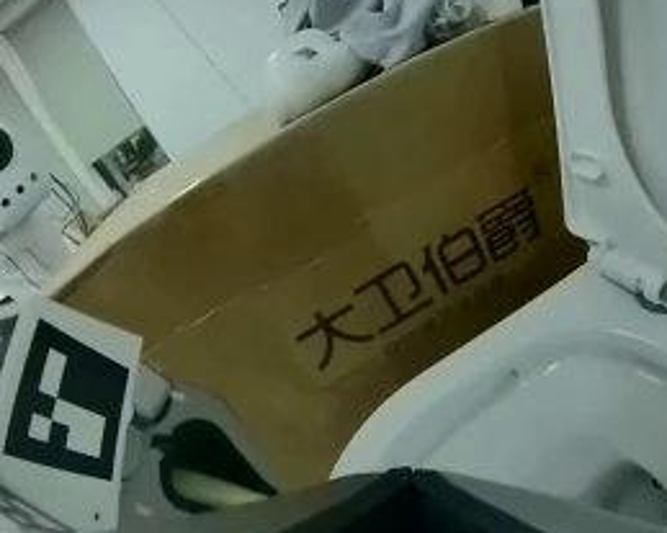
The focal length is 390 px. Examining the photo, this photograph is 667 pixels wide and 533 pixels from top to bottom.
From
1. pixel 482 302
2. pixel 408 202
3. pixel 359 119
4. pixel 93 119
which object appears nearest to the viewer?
pixel 359 119

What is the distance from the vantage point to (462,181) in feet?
1.339

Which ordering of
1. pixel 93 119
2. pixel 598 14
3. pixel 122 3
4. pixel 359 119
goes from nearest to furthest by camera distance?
pixel 598 14, pixel 359 119, pixel 122 3, pixel 93 119

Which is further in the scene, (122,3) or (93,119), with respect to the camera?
(93,119)

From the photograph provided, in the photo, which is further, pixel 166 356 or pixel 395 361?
pixel 395 361

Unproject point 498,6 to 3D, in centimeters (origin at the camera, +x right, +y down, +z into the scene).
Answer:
(19.5, -33.5, 41.7)

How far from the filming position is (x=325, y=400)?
50.4 centimetres

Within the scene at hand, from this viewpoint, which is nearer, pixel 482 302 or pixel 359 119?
pixel 359 119

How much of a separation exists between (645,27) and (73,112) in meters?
4.093

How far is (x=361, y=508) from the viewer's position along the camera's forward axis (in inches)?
3.19

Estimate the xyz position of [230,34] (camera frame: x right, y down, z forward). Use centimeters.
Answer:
(-88.9, -187.1, 298.5)

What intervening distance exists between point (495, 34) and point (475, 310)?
32.9 cm

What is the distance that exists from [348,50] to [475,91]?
0.169m

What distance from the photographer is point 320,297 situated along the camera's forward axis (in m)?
0.441

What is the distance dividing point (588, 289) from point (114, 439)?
0.401 metres

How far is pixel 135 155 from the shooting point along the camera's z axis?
342.4cm

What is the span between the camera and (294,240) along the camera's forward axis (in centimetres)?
40.4

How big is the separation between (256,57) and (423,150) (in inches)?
126.76

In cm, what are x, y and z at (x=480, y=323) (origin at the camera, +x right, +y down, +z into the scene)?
(19.5, 7.6, 49.3)

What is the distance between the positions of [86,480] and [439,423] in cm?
31.7

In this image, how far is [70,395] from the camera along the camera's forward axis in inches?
5.44

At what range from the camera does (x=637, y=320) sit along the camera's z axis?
285 mm

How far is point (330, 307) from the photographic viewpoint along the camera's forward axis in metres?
0.449
